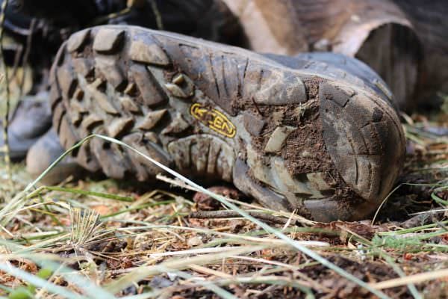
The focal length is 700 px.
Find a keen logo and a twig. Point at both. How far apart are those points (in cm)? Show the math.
Keen logo: pixel (213, 119), depth ≈ 55.6 cm
Twig: pixel (237, 214), depth ≈ 53.6 cm
Gap across the image ≈ 7.5 cm
Depth gap = 55.6 - 53.6 = 2.0 cm
Total distance = √(gap across the image² + depth gap²) = √(7.5² + 2.0²) = 7.8 cm
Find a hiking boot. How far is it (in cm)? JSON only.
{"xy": [227, 119], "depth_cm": 54.8}
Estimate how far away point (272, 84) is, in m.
0.509
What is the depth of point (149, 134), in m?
0.578
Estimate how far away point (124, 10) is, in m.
0.715
